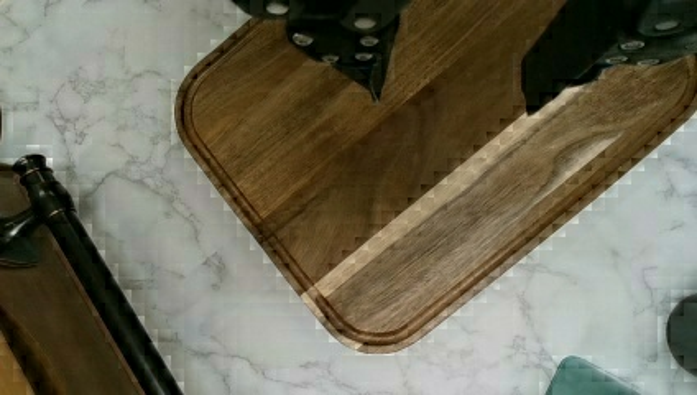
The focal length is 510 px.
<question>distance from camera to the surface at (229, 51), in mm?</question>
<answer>around 466 mm</answer>
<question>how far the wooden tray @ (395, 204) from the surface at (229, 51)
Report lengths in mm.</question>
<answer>around 207 mm</answer>
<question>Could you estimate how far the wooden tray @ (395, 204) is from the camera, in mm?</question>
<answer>around 430 mm</answer>
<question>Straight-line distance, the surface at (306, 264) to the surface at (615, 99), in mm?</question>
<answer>around 294 mm</answer>
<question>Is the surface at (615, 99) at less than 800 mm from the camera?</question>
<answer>yes</answer>
